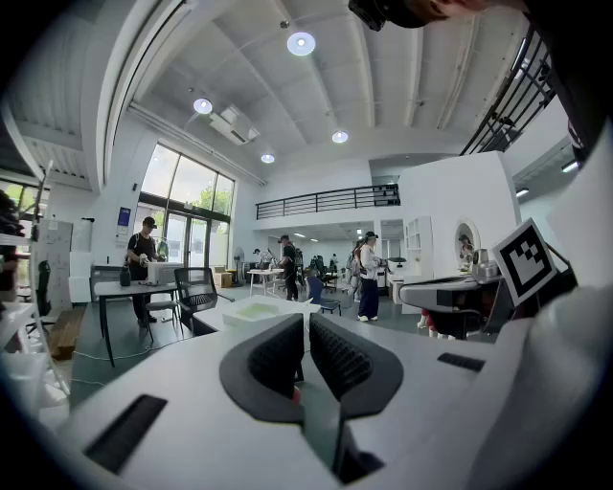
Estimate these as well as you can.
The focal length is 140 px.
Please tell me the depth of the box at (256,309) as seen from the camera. ~1.07 m.
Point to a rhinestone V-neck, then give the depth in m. Not in frame.
